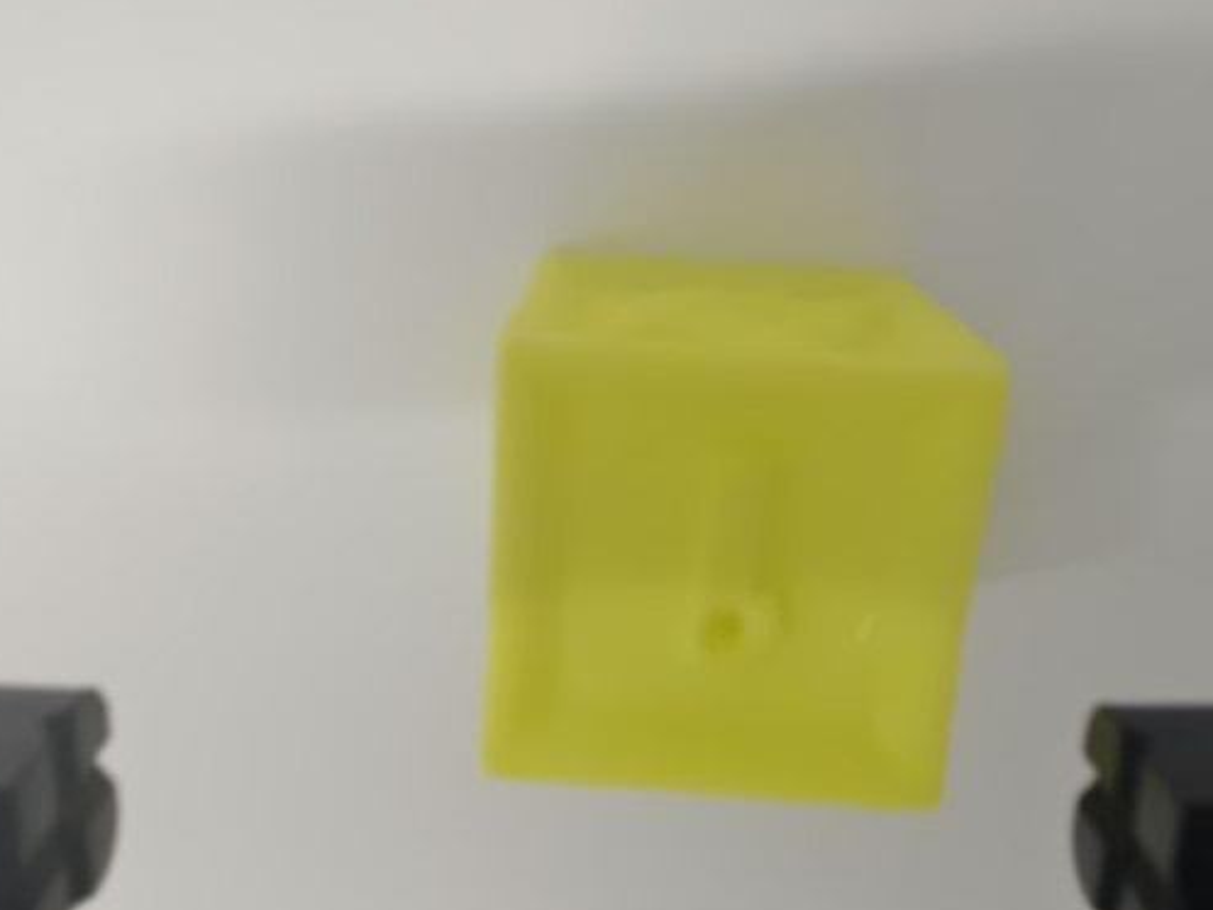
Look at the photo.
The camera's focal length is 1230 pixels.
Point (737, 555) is 2.0 inches above the table.
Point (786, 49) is 0.0 inches above the table.
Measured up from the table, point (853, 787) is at 2.0 inches.
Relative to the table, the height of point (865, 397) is 2.0 inches.
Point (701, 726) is 2.0 inches above the table.
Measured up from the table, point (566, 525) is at 2.1 inches.
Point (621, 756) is 2.0 inches above the table.
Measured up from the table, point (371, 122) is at 0.0 inches.
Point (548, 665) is 2.1 inches above the table.
